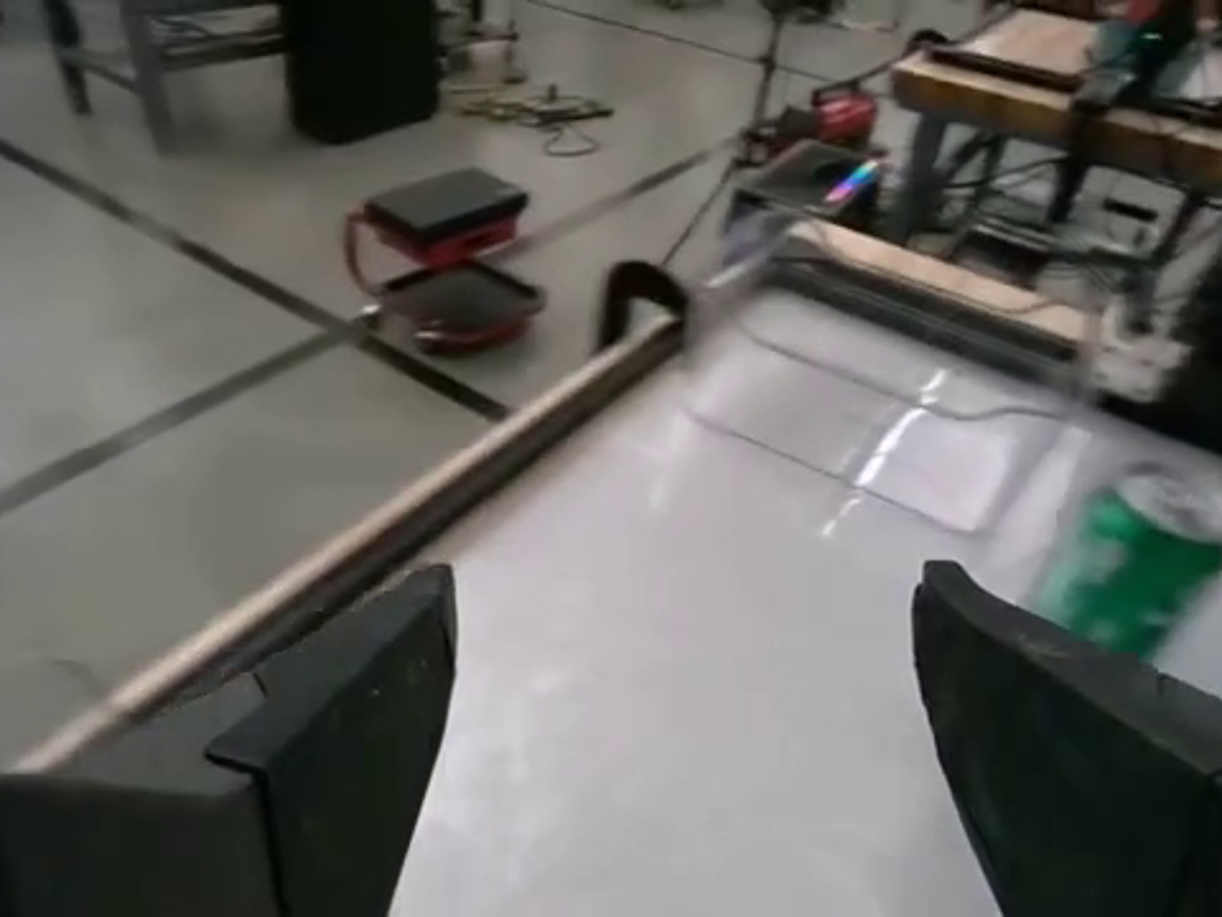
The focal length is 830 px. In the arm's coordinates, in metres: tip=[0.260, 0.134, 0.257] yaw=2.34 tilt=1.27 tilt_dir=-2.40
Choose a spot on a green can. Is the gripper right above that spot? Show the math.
Green can: pixel (1141, 554)
Where the gripper would land: below the picture
Offset right in the picture ≈ 0.244 m
Offset up in the picture ≈ 0.199 m
Picture right, in the arm's axes = (cos(yaw), sin(yaw)) = (cos(2.34), sin(2.34)) = (-0.696, 0.718)
Picture up, in the arm's axes = (-sin(yaw), cos(yaw)) = (-0.718, -0.696)
Move = offset right * picture right + offset up * picture up = 0.244 * (-0.696, 0.718) + 0.199 * (-0.718, -0.696) = (-0.313, 0.037) m
Goal = tip + move = (0.260, 0.134) + (-0.313, 0.037) = (-0.053, 0.171) m
Length of the move = sqrt((-0.313)^2 + 0.037^2) = 0.315 m
Lined up (within 0.02 m)? 0.315 >= 0.02, so no
